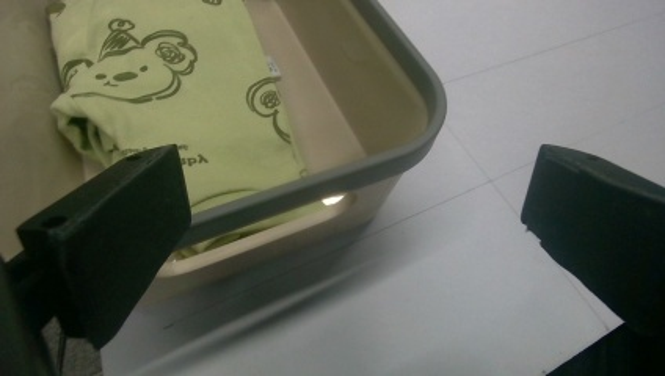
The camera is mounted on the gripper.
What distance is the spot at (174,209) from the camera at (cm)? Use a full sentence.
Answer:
The camera sees the spot at (174,209) at a depth of 8.2 centimetres.
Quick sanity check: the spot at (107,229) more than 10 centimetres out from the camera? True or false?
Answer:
False
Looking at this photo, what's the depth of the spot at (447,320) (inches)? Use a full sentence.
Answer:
Along the camera's viewing axis, the spot at (447,320) is 7.4 inches out.
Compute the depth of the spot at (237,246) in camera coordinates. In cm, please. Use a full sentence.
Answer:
The spot at (237,246) appears at a camera distance of 14.7 centimetres.
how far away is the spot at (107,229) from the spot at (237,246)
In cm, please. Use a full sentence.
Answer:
Taking depth into account, the spot at (237,246) and the spot at (107,229) are 8.7 centimetres apart.
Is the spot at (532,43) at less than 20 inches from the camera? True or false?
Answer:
True
